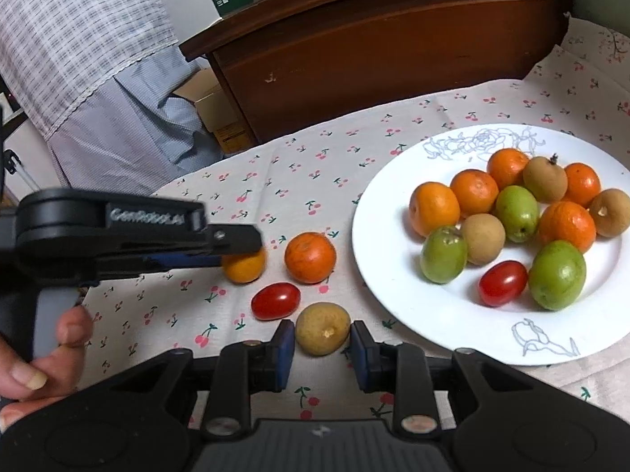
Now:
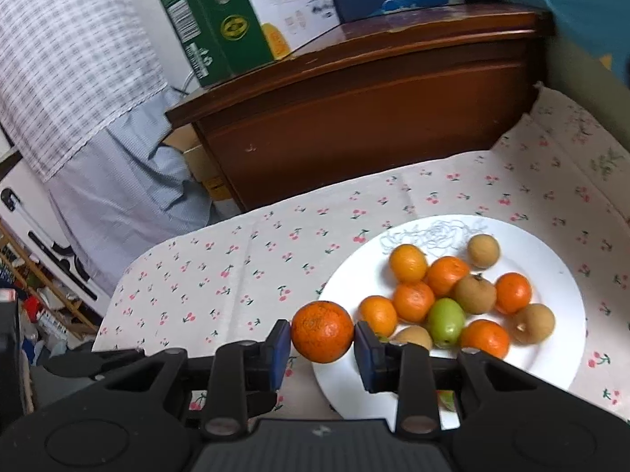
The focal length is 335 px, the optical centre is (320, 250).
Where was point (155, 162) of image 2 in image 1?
[164, 111]
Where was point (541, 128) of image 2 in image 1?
[575, 55]
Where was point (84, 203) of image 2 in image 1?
[88, 157]
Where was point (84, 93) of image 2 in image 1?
[92, 42]
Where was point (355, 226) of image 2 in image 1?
[391, 142]
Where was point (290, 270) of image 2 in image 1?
[319, 185]
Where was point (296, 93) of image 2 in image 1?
[322, 18]
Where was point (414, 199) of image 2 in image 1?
[452, 117]
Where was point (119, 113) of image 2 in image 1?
[128, 63]
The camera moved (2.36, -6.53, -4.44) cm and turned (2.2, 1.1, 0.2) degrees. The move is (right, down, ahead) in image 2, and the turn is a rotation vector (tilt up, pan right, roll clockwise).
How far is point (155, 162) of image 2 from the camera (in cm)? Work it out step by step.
In image 1: (164, 111)
Lens distortion: too large to triangulate
Depth ≈ 58.8 cm
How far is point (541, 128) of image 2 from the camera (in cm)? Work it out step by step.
In image 1: (575, 55)
Lens distortion: too large to triangulate
Depth ≈ 28.5 cm
